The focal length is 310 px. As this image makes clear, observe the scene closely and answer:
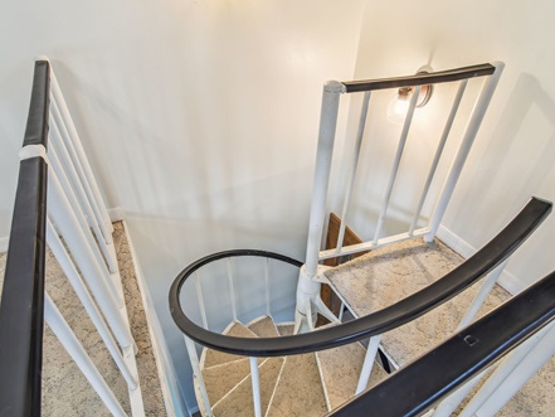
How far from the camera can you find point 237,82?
6.23ft

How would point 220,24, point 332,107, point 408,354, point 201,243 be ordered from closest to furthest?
point 332,107
point 408,354
point 220,24
point 201,243

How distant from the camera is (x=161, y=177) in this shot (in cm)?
202

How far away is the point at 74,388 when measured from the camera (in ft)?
3.51

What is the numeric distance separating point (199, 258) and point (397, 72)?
6.26 ft

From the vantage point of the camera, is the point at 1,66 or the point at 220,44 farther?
the point at 220,44

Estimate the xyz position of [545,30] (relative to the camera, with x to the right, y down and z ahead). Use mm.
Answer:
(1076, -714, 1275)

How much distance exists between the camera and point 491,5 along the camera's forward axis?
4.65 ft

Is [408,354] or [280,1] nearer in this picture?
[408,354]

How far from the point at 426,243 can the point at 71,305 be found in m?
1.93

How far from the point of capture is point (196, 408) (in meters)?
3.51

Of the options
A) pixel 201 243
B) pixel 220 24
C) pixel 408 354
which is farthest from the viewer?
pixel 201 243

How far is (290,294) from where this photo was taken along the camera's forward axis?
335 cm

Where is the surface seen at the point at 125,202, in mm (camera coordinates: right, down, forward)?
(-977, -41, 1981)

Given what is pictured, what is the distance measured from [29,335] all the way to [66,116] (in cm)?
127

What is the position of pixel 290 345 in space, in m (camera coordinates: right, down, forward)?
(0.03, 0.36, 0.83)

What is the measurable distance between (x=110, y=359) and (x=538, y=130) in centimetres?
199

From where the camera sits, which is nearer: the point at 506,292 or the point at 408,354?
the point at 408,354

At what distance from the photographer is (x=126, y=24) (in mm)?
1505

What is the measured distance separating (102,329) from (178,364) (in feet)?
8.92

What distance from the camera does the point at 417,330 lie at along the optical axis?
153cm

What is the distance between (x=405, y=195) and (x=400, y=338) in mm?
1010

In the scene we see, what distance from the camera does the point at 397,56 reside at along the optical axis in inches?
75.1
